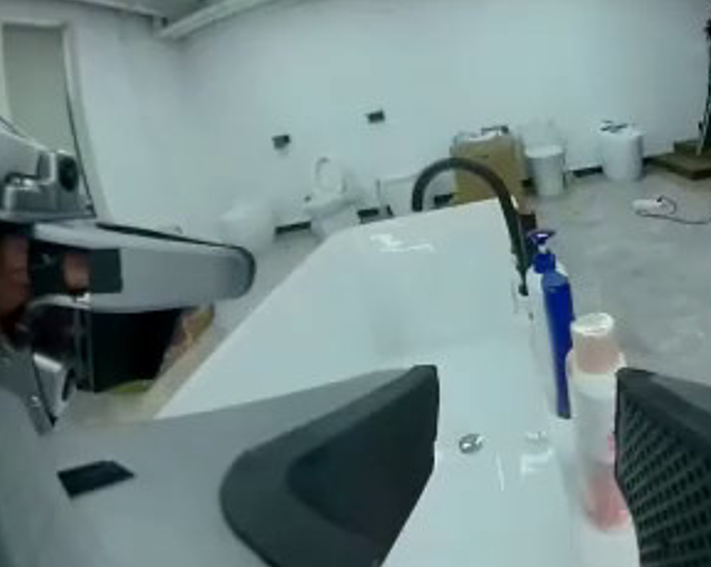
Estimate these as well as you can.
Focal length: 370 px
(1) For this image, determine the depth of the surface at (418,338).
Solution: 56.3 in
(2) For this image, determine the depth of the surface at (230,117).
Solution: 163.4 in
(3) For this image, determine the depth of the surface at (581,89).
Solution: 113.1 in
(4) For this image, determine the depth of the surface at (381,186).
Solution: 145.4 in
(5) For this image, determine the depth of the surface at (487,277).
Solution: 48.8 in
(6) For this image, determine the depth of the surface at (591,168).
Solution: 125.8 in
